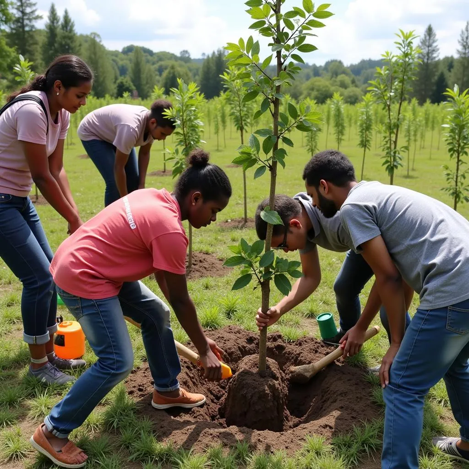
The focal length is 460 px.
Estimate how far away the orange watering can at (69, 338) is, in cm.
378.3
